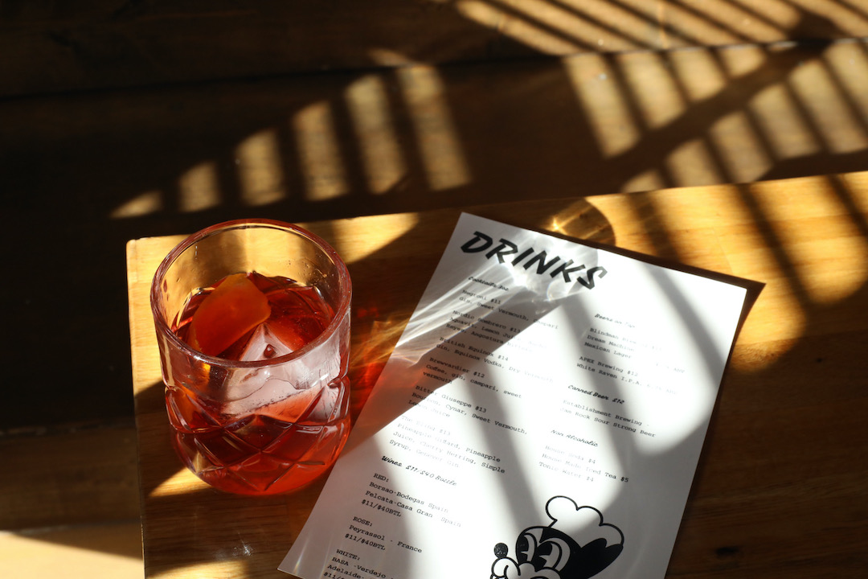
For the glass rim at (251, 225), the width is 8 cm.
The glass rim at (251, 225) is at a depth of 48 cm.
